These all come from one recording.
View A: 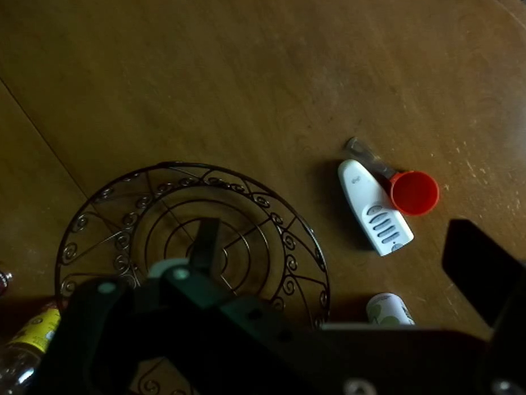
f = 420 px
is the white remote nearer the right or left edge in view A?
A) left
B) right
B) right
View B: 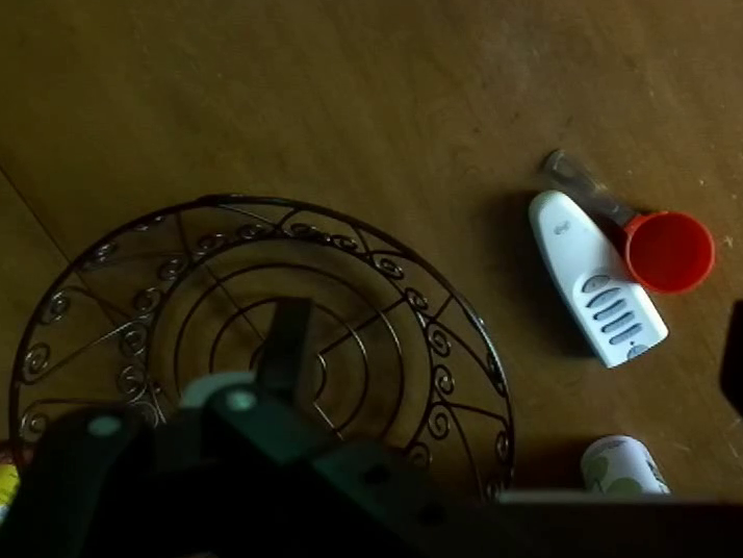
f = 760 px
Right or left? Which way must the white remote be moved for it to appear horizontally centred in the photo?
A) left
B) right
A) left
